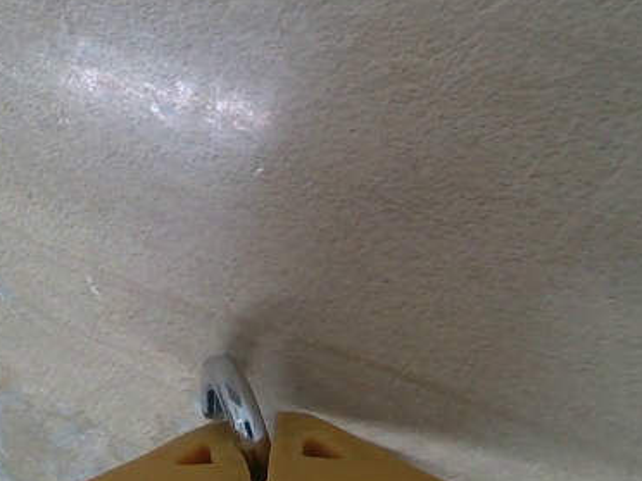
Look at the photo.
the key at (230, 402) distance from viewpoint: 3.6 in
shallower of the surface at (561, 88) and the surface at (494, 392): The surface at (561, 88)
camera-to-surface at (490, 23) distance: 2.6 in
